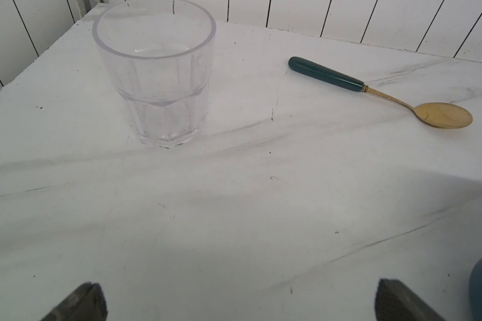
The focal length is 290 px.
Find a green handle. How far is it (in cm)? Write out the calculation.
Location: (304, 66)
Edges: (288, 61), (365, 89)
Apparent size = sqrt((365 - 288)**2 + (89 - 61)**2) = 82 px
True size ~ 8.7 cm
Distance = focal length * true size / apparent size = 290 * 8.7 / 82 = 30.8 cm
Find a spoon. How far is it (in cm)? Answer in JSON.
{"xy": [443, 115], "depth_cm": 28.9}
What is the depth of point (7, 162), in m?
0.227
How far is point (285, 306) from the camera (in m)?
0.173
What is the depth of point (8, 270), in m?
0.174
